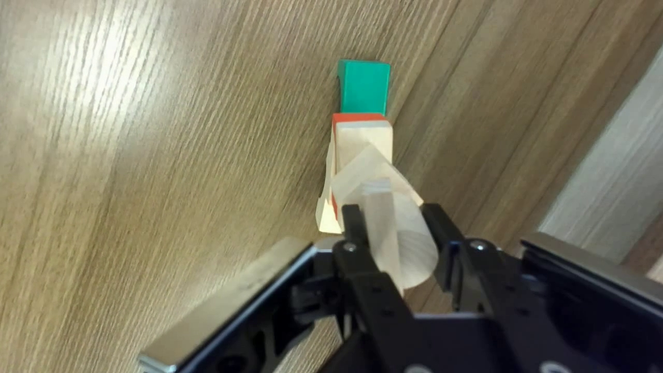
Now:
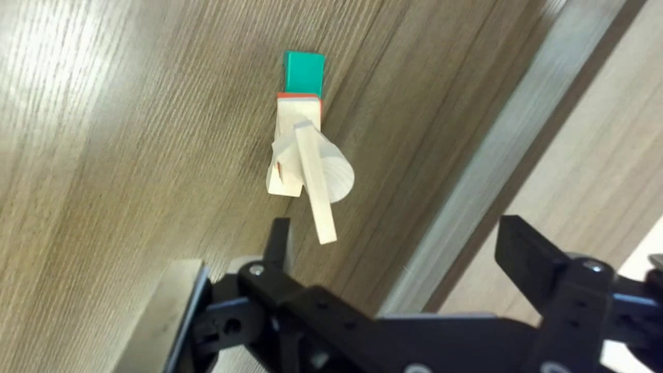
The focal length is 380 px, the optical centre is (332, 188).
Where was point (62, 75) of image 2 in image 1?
[84, 97]
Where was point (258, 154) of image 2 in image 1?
[306, 182]
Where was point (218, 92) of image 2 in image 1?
[260, 112]
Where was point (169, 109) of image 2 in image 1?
[203, 133]
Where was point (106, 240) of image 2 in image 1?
[135, 281]
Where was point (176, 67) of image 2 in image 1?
[212, 84]
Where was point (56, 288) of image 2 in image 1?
[83, 333]
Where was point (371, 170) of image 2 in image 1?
[441, 199]
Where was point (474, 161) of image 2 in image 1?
[571, 187]
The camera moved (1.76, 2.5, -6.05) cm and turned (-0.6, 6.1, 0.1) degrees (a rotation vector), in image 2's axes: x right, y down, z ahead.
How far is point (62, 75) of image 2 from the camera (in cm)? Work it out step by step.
Match in image 1: (84, 97)
Lens distortion: small
Corrected for the turn = (84, 97) rotated by (0.6, -6.1, -0.1) degrees = (21, 86)
Disparity in x = 21 - 62 = -41 px
Pixels from centre = 21 - 332 = -311 px
Depth = (focal length * move right - pixels from centre * move ahead) / disparity = (380 * 1.76 - (-311) * (-6.05)) / (-41) = (668.8 - 1881.55) / (-41) = -1212.75 / (-41) = 29.6 cm
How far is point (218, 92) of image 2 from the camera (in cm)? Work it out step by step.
Match in image 1: (260, 112)
Lens distortion: small
Corrected for the turn = (260, 112) rotated by (0.6, -6.1, -0.1) degrees = (217, 106)
Disparity in y = 106 - 92 = 14 px
Pixels from centre = 106 - 188 = -82 px
Depth = (focal length * move down - pixels from centre * move ahead) / disparity = (380 * 2.5 - (-82) * (-6.05)) / 14 = (950 - 496.1) / 14 = 453.9 / 14 = 32.4 cm
